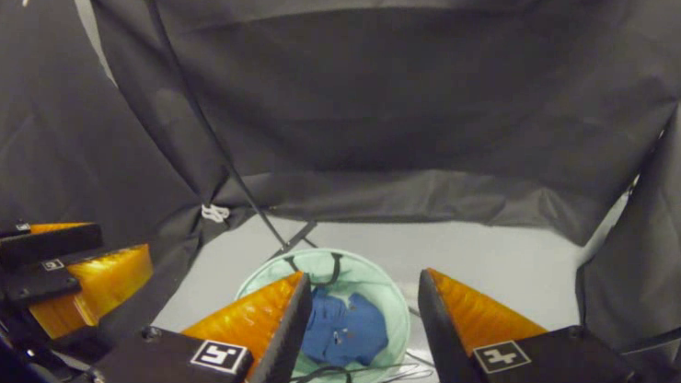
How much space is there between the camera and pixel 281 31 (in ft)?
1.91

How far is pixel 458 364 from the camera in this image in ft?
0.28

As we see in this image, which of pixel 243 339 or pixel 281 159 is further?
pixel 281 159

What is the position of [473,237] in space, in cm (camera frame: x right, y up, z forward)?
(50.1, -21.3, 103.8)

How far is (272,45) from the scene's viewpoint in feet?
2.03

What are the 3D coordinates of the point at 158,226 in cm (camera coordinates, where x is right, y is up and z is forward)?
(-73.8, -18.2, 103.4)

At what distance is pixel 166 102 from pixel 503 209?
132.5 centimetres

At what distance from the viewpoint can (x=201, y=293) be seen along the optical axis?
45.75 inches

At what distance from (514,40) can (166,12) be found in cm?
87.4

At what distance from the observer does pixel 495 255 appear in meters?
0.96

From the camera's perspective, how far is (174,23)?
56.4 cm

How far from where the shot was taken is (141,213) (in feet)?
3.11

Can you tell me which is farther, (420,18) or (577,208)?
(577,208)

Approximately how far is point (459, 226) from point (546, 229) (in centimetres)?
35.9

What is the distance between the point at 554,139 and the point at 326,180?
86.5 cm

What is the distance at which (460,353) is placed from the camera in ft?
0.29

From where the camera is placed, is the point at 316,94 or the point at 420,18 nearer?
the point at 420,18
